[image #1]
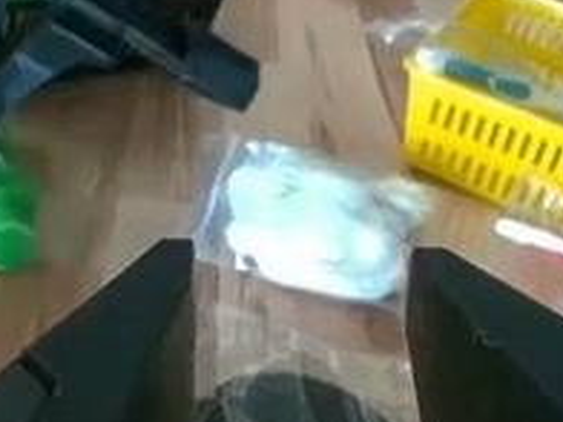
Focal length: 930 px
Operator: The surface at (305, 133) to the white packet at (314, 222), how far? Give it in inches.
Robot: 4.1
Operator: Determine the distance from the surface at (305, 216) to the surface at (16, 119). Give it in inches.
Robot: 5.9
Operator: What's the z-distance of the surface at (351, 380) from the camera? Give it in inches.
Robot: 13.2
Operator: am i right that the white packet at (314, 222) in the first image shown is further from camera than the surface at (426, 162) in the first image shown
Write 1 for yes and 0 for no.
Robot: 0
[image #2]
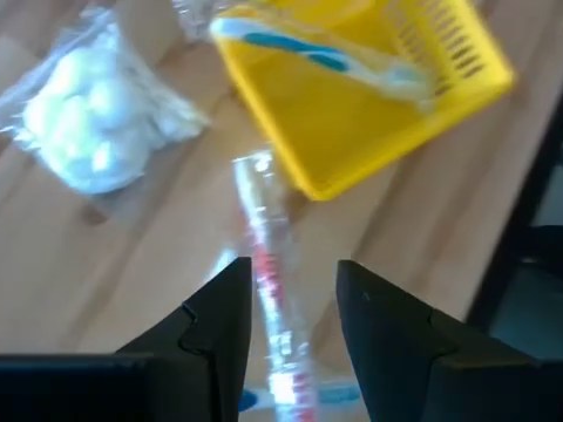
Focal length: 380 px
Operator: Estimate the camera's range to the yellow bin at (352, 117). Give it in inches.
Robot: 10.7
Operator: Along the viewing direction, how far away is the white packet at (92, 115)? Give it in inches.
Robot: 8.2
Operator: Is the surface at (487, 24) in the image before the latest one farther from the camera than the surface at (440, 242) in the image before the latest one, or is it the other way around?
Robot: surface at (487, 24) in the image before the latest one
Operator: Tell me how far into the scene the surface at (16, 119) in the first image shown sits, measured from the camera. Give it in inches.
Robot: 16.8
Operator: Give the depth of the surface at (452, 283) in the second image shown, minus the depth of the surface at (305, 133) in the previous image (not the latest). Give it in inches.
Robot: -7.4
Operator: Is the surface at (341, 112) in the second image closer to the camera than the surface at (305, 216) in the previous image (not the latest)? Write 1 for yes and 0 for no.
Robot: 1
